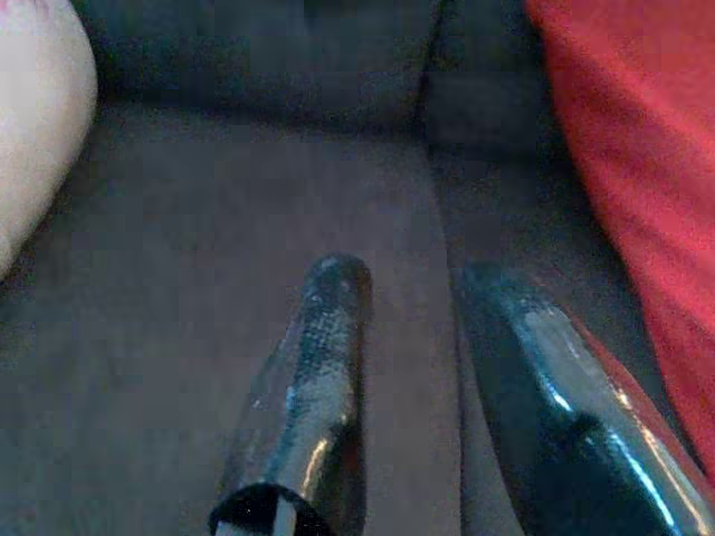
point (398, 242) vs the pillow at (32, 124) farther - Point (398, 242).
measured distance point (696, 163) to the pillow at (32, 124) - 48.1 cm.
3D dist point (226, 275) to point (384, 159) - 23.0 cm.
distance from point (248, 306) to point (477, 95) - 34.4 cm.
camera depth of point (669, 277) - 33.9 cm.
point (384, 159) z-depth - 48.2 cm.
